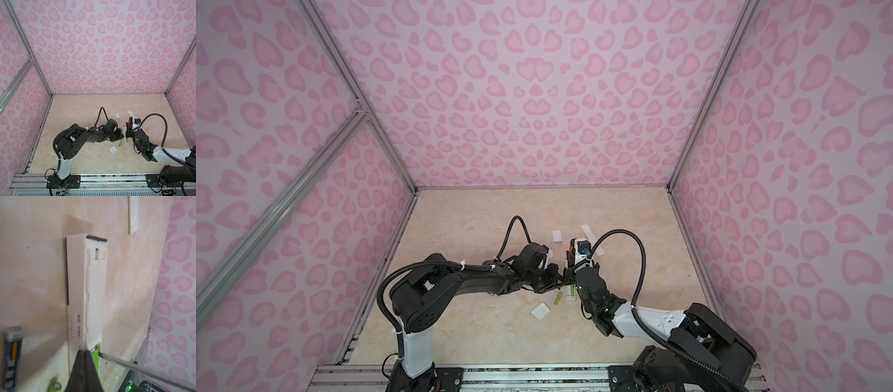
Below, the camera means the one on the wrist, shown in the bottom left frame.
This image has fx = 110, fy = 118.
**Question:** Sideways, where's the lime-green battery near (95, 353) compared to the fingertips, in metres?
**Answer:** right 0.014 metres

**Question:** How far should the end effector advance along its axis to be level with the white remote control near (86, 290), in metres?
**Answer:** 0.014 metres

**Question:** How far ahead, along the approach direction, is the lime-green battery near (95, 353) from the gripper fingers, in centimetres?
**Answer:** 1.1 centimetres

